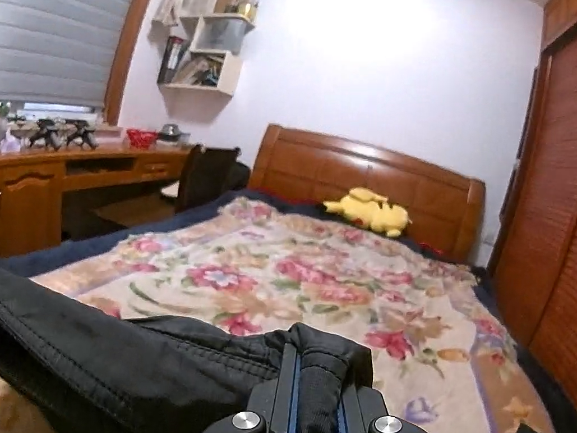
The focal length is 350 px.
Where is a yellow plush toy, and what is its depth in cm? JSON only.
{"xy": [368, 209], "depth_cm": 187.3}
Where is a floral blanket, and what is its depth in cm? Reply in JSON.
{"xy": [255, 268], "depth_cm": 115.0}
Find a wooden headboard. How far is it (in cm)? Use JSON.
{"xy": [299, 164], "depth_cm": 213.0}
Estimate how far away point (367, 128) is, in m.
2.066
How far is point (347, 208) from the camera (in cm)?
187.3
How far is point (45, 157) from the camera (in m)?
1.091
